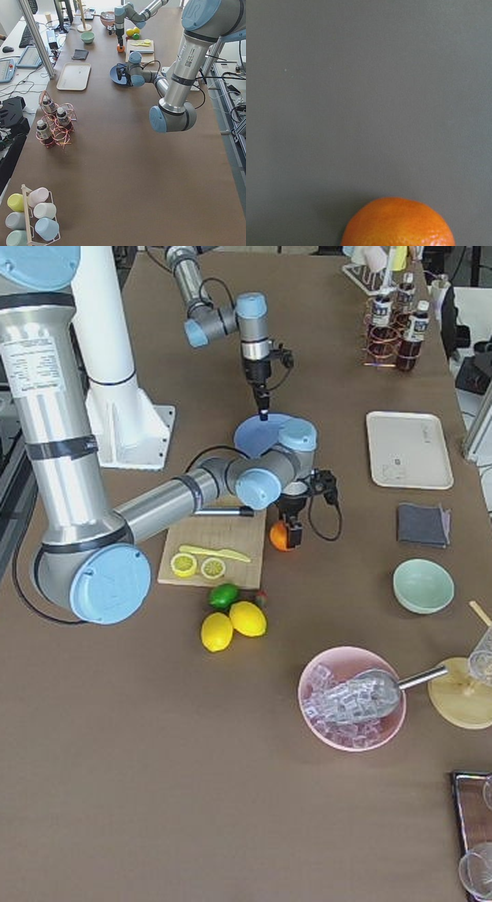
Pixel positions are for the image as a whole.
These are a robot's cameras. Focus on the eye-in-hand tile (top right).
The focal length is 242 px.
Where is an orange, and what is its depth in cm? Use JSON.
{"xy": [397, 222], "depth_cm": 13.4}
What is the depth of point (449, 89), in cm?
17.6
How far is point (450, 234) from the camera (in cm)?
14.5
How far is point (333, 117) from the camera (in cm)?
17.7
